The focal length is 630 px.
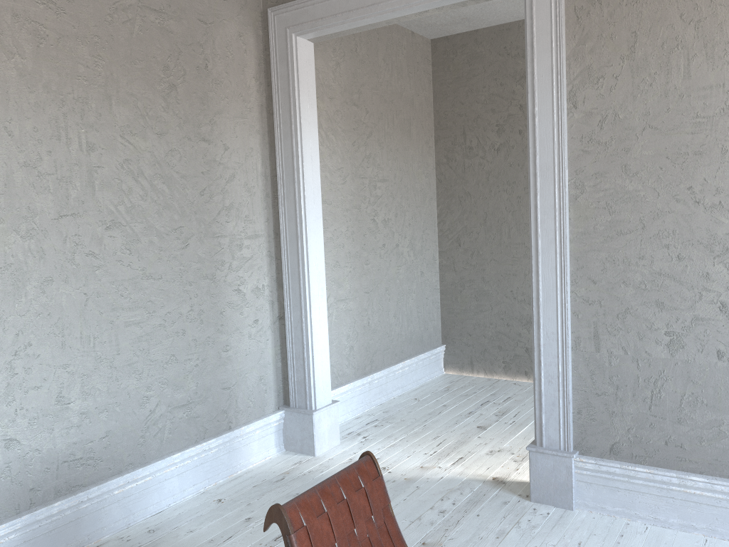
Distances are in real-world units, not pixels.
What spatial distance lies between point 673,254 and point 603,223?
0.36m

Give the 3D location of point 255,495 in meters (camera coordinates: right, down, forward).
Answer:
(-0.79, 1.29, 3.67)

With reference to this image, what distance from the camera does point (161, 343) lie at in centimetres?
355

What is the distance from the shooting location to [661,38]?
9.60ft

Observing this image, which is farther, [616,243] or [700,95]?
[616,243]

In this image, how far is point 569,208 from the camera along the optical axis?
3227mm

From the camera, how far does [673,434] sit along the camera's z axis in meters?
3.06

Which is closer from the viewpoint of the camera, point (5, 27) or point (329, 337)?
point (5, 27)

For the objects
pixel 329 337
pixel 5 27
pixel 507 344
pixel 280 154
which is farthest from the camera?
pixel 507 344

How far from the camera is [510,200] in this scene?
19.2 ft

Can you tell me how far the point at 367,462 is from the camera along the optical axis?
228 centimetres

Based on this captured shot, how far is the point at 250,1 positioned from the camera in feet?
13.4

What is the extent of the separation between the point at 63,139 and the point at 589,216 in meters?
2.61

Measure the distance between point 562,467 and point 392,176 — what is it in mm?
3072

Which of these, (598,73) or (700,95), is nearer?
(700,95)

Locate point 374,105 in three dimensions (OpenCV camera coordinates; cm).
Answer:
(-15, -142, 532)

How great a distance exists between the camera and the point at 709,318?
2926mm

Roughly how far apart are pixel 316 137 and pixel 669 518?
3.04 m

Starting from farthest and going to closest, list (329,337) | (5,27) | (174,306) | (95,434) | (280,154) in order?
(329,337)
(280,154)
(174,306)
(95,434)
(5,27)

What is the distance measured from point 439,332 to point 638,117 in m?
3.67

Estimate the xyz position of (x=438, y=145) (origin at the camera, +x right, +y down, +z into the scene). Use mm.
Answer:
(457, -1257, 6201)

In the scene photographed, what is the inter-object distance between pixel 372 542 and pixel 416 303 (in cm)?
388

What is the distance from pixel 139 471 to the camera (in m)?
3.37
